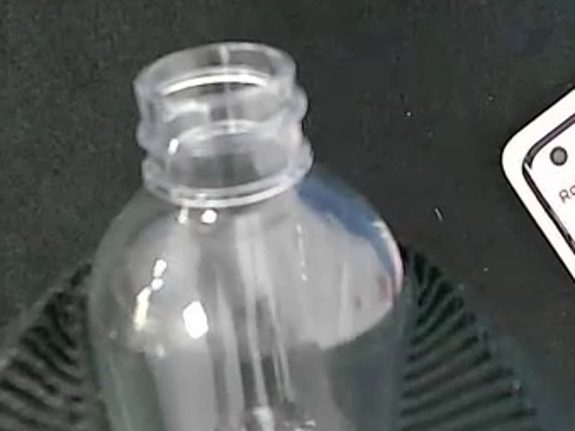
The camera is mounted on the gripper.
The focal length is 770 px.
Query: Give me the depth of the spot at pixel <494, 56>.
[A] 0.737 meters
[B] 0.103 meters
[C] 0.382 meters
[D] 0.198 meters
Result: [D]
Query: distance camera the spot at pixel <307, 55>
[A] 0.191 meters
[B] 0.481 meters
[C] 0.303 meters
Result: [A]
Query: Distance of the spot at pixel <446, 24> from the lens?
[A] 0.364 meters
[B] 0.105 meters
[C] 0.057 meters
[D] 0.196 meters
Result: [D]
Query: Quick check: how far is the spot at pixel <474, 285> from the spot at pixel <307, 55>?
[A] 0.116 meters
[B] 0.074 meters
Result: [B]
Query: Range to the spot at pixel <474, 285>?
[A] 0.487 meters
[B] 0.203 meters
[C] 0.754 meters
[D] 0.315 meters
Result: [B]
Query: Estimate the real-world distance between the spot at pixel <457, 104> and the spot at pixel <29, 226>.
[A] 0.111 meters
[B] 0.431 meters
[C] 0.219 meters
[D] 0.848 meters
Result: [A]
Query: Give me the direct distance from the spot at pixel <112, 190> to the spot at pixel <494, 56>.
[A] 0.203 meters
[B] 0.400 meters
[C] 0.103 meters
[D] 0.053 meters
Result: [C]
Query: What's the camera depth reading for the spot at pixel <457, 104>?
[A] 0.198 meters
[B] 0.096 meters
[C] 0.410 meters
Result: [A]
